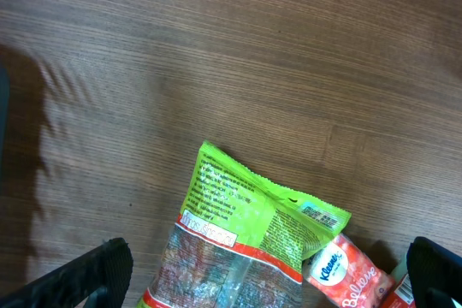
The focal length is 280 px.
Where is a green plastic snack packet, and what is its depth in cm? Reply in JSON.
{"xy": [254, 226], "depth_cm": 22.2}
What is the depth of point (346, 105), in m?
0.280
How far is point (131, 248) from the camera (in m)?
0.245
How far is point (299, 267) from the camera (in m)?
0.218
